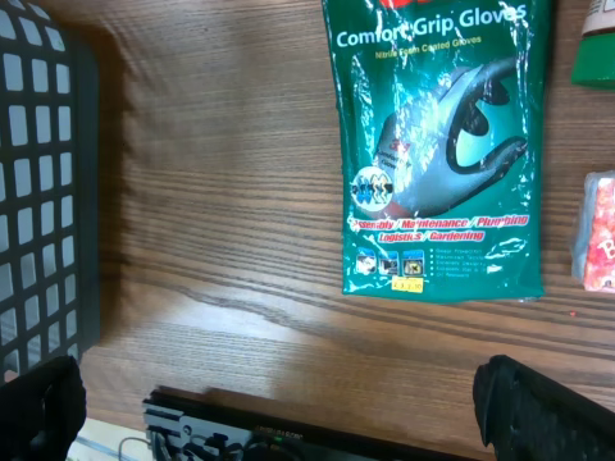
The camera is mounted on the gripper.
<question>please estimate depth for the point at (368, 168)
A) 15 cm B) 7 cm C) 29 cm D) 59 cm</question>
<answer>C) 29 cm</answer>
<question>Report the depth value at the point at (46, 328).
A) 33 cm B) 60 cm</question>
<answer>A) 33 cm</answer>
<question>Going by depth from the camera, is the point at (574, 69) the nearer one relative to the point at (322, 33)?
A) No B) Yes</question>
<answer>B) Yes</answer>
<question>What is the depth value of the point at (592, 293)?
A) 30 cm B) 5 cm C) 9 cm D) 16 cm</question>
<answer>A) 30 cm</answer>
<question>Measure the straight-line distance from the point at (607, 384) to the point at (46, 328).
A) 44 cm B) 30 cm</question>
<answer>A) 44 cm</answer>
<question>If I'm looking through this camera, how far away is the point at (607, 384)?
A) 20 cm B) 31 cm</question>
<answer>B) 31 cm</answer>
<question>Now find how far the point at (592, 293) is from the point at (368, 168).
A) 8 cm B) 18 cm</question>
<answer>B) 18 cm</answer>
<question>How far is the point at (322, 33) located from the point at (574, 69)?
A) 10 cm B) 16 cm</question>
<answer>B) 16 cm</answer>
